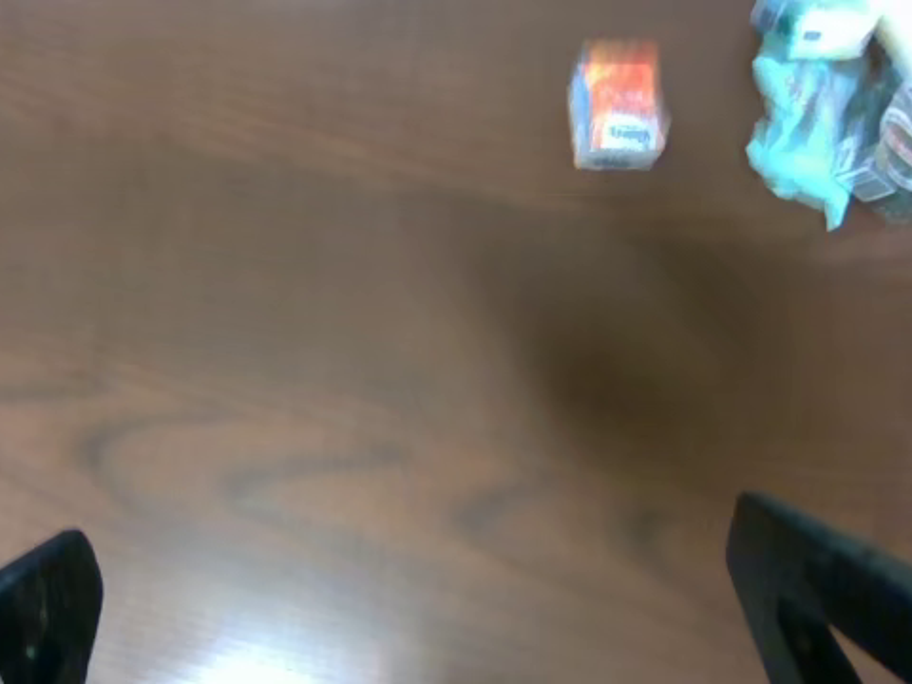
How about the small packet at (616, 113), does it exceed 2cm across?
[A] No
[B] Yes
[B]
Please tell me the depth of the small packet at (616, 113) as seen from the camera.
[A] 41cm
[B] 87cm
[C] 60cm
[A]
